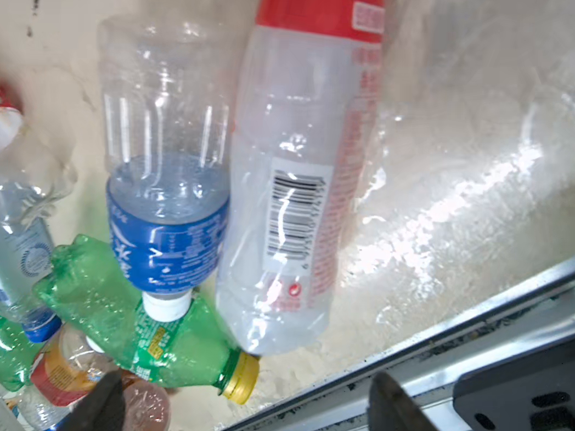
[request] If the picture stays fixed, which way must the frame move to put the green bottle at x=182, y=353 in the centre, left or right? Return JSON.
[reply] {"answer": "left"}
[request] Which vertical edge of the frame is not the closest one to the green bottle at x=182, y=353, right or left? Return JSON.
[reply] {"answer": "right"}
